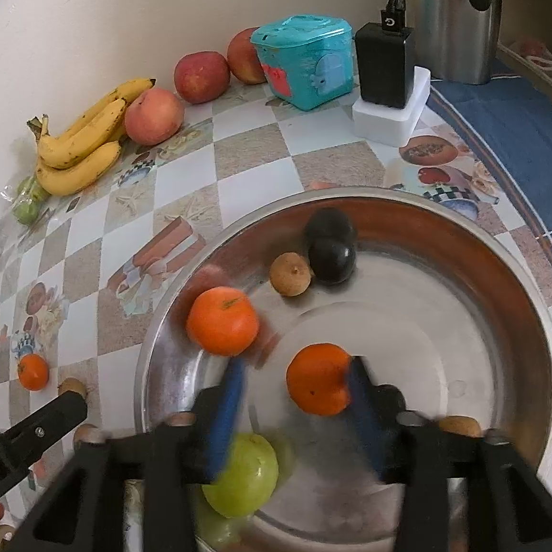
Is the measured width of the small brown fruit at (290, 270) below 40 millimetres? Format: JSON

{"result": true}

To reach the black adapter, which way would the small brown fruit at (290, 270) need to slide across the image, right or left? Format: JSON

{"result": "right"}

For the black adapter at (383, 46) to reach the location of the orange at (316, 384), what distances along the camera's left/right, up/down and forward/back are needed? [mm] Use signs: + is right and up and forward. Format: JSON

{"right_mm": -51, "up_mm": -211, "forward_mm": -13}

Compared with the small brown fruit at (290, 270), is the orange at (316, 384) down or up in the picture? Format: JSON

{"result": "down"}

